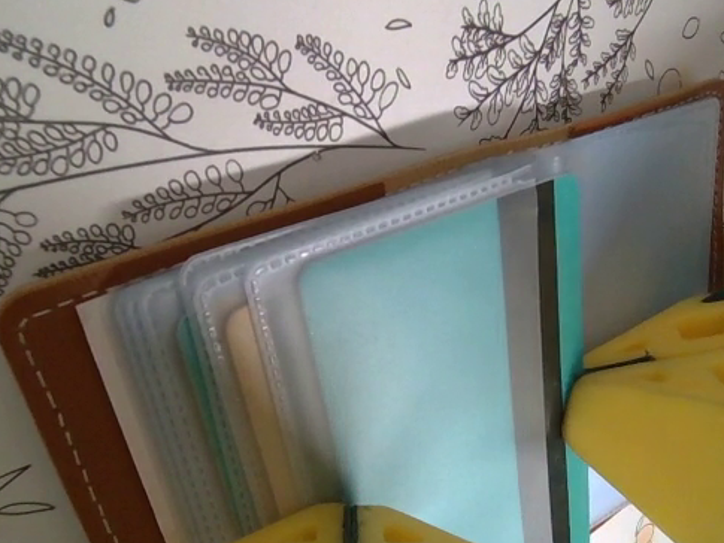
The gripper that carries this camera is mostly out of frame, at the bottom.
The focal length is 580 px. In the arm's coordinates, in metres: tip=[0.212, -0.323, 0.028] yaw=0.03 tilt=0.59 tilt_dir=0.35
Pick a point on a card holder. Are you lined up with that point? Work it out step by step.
Card holder: pixel (66, 396)
Spot straight below the gripper: (305, 492)
Error right in the picture ~ -0.037 m
Error up in the picture ~ 0.029 m
Picture right, in the arm's axes = (cos(yaw), sin(yaw)) = (cos(0.03), sin(0.03)) = (1.000, 0.030)
Picture up, in the arm's axes = (-sin(yaw), cos(yaw)) = (-0.030, 1.000)
Move = error right * picture right + error up * picture up = -0.037 * (1.000, 0.030) + 0.029 * (-0.030, 1.000) = (-0.038, 0.028) m
New position = tip + move = (0.212, -0.323) + (-0.038, 0.028) = (0.174, -0.295) m
Length of the move = sqrt((-0.038)**2 + 0.028**2) = 0.047 m
Lined up (within 0.02 m)? 0.047 >= 0.02, so no
